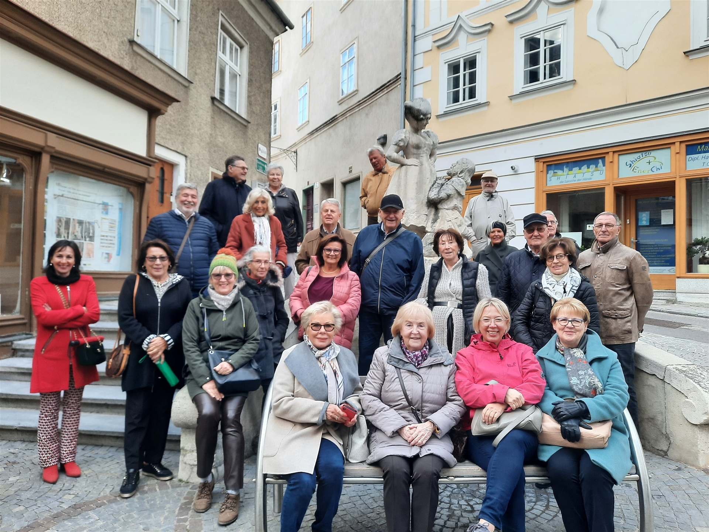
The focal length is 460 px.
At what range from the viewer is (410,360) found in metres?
2.81

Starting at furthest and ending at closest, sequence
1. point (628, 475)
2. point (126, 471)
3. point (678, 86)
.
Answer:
point (678, 86) → point (126, 471) → point (628, 475)

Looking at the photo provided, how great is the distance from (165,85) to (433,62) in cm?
753

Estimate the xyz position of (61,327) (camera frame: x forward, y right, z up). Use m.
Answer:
(3.45, -2.19, -0.46)

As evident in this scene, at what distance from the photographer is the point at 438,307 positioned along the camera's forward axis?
3.83 m

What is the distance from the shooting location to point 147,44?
309 inches

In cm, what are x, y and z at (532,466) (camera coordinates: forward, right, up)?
(255, 98, -110)

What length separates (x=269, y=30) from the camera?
40.3 feet

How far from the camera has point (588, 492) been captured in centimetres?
239

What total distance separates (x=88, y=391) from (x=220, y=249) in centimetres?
202

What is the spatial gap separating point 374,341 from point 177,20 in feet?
26.0

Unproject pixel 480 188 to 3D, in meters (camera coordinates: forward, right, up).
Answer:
(11.95, 3.26, 2.01)

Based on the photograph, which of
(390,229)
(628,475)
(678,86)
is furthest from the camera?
(678,86)

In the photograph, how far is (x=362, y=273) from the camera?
4.01 m

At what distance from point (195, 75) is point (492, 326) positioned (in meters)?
8.55

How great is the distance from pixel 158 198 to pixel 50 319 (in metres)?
5.31

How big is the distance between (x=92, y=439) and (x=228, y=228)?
2.37m

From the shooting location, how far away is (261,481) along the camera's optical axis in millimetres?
2441

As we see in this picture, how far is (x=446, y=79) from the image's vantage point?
1245cm

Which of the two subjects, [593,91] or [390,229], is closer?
[390,229]

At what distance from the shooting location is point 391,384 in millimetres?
2756

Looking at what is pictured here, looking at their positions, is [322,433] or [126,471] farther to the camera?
[126,471]

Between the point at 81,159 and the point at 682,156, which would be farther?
the point at 682,156
